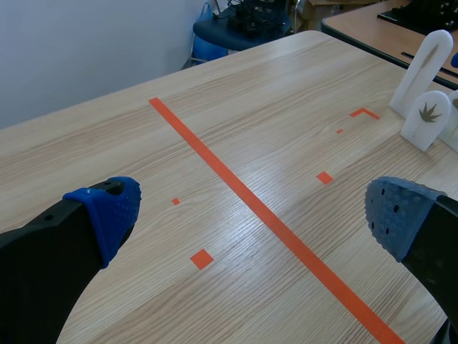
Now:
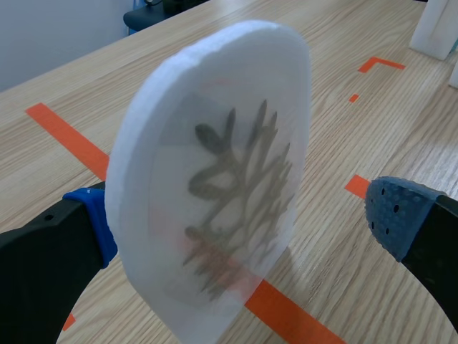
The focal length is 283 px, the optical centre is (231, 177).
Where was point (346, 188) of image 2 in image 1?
[316, 176]
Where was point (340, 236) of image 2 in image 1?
[306, 195]
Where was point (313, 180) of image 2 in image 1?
[301, 169]
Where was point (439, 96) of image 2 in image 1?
[391, 140]
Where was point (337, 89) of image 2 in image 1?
[332, 123]
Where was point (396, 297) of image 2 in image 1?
[322, 223]
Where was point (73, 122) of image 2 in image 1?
[175, 113]
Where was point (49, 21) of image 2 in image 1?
[134, 21]
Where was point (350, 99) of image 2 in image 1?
[337, 131]
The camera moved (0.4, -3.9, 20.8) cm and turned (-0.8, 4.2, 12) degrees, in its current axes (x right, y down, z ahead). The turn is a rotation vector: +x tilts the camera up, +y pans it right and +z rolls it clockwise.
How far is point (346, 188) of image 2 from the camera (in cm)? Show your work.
Same point in image 1: (316, 176)
Lens distortion: small
With the camera's turn undone = (316, 176) rotated by (0.8, -4.2, -12) degrees = (292, 157)
Shift in x = 292 − 346 = -54 px
Pixels from centre = 292 − 231 = 61 px
Depth = (focal length × move right − pixels from centre × move ahead) / shift = (283 × 0.4 − 61 × 20.8) / (-54) = (113.2 − 1268.8) / (-54) = -1155.6 / (-54) = 21.4 cm
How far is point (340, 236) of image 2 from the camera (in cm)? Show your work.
Same point in image 1: (306, 195)
Lens distortion: small
With the camera's turn undone = (306, 195) rotated by (0.8, -4.2, -12) degrees = (286, 177)
Shift in y = 177 − 236 = -59 px
Pixels from centre = 177 − 177 = 0 px
Depth = (focal length × move down − pixels from centre × move ahead) / shift = (283 × (-3.9) − 0 × 20.8) / (-59) = (-1103.7 − 0) / (-59) = -1103.7 / (-59) = 18.7 cm
